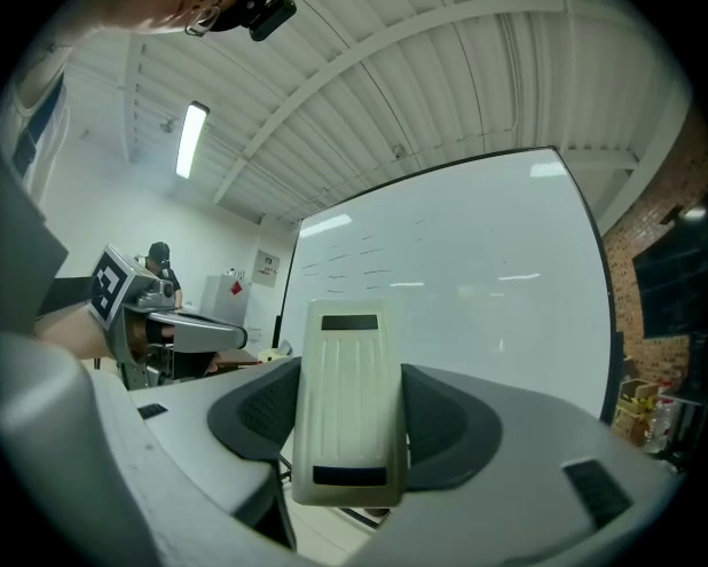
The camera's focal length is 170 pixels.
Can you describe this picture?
A gripper holds a pale, ribbed rectangular object in front of a large whiteboard in a room with a white beamed ceiling, while a person in a dark cap is in the background.
So how far away from us is the white eraser @ column 347, row 404 in this picture?
2.9 inches
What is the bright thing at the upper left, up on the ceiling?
A long ceiling light
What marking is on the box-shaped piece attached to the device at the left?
It has a black-and-white square marker pattern.
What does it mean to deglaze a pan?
Loosening browned bits with liquid
